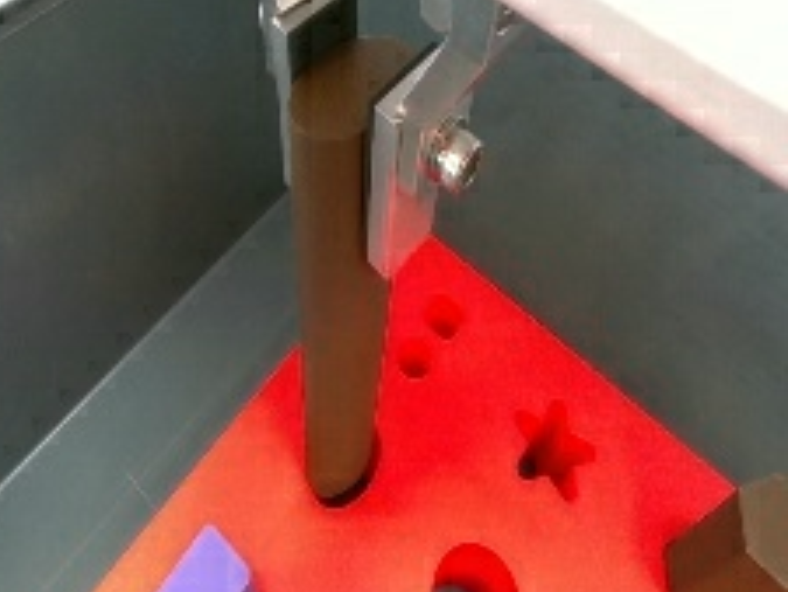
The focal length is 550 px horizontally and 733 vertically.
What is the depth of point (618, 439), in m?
0.25
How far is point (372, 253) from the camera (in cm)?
13.2
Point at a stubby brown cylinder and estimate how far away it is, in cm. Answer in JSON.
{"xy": [344, 303], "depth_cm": 14.7}
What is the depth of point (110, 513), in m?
0.28
